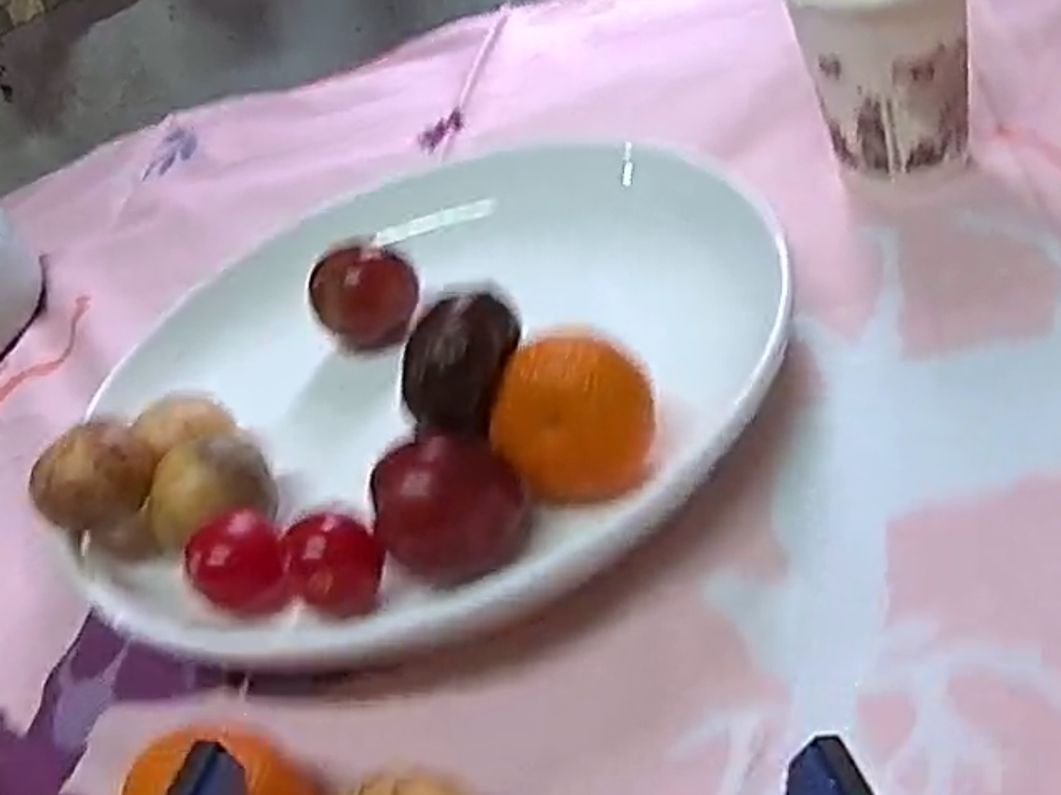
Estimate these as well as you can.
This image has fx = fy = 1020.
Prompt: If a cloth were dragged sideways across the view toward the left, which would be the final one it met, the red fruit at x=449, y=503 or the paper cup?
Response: The red fruit.

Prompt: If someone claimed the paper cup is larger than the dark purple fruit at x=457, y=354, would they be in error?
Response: No.

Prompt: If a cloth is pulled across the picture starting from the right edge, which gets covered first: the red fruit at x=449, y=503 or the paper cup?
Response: The paper cup.

